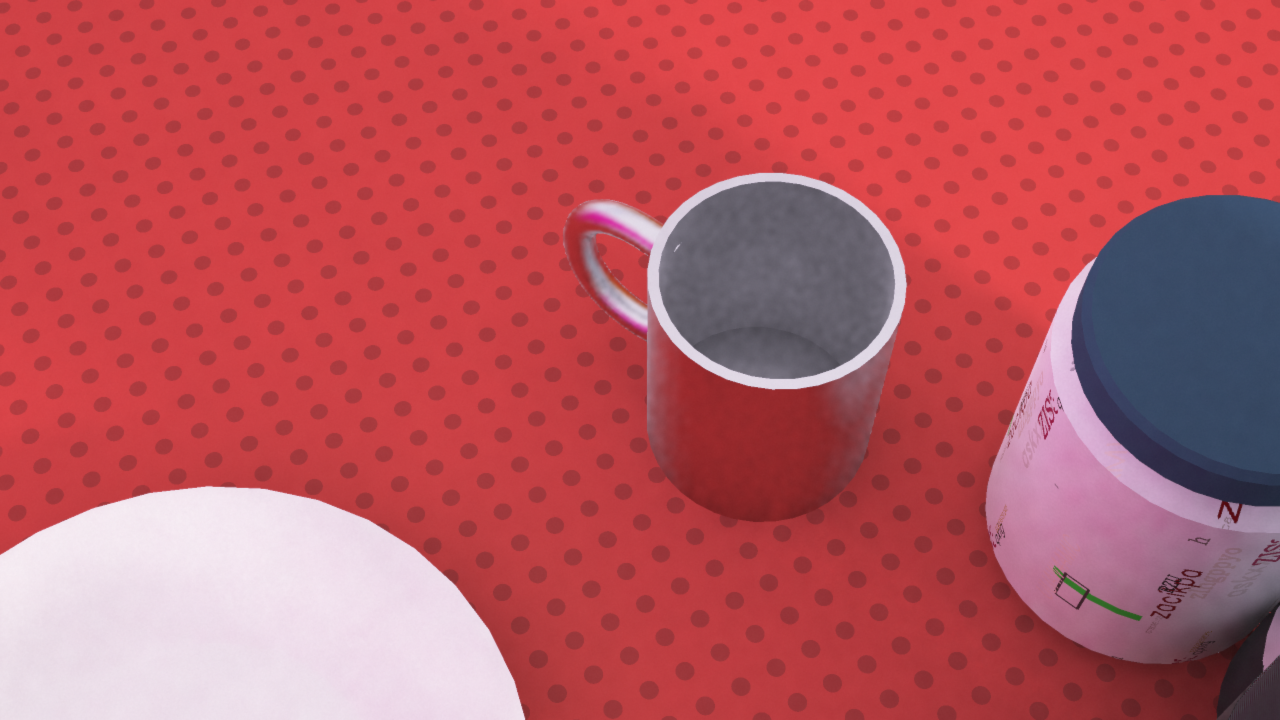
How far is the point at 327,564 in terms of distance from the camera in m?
0.467

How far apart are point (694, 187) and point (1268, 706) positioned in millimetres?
318

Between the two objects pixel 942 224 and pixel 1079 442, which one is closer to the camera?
pixel 1079 442

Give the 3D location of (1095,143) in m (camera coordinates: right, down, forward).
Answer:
(0.158, -0.075, 0.564)

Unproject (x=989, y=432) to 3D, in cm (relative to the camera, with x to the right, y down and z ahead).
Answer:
(10.9, 2.3, 50.7)

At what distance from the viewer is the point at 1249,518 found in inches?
15.12

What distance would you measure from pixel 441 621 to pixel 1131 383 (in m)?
0.197

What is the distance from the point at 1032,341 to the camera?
524 millimetres

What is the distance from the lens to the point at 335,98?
0.574 m

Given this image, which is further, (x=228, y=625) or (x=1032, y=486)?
(x=228, y=625)

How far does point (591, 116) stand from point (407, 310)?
0.099 metres

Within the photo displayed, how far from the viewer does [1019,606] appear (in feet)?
1.567

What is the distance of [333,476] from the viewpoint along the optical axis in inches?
19.66

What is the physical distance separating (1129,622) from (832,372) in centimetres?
10.9

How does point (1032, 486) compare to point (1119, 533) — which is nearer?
point (1119, 533)

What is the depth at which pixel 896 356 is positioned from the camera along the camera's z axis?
52.1 centimetres

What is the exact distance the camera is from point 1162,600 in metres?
0.425
